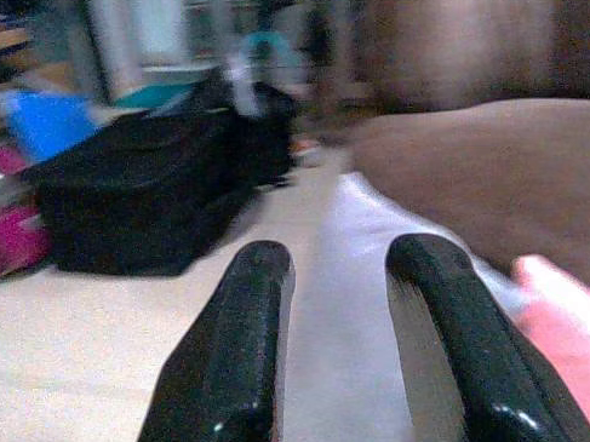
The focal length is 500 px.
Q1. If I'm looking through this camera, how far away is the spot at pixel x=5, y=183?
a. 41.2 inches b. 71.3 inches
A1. a

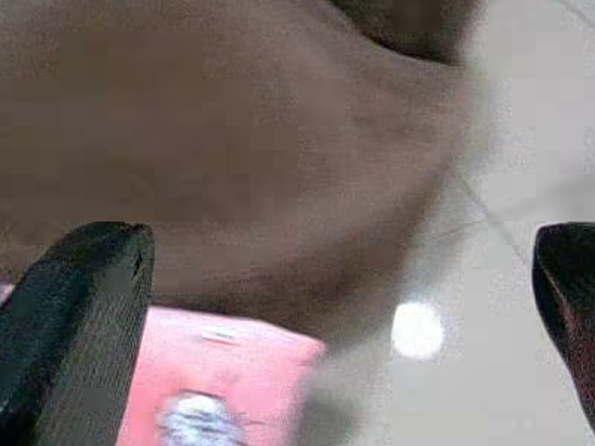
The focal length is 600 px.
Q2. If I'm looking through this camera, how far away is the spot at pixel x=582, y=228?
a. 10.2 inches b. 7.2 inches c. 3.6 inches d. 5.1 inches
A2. c

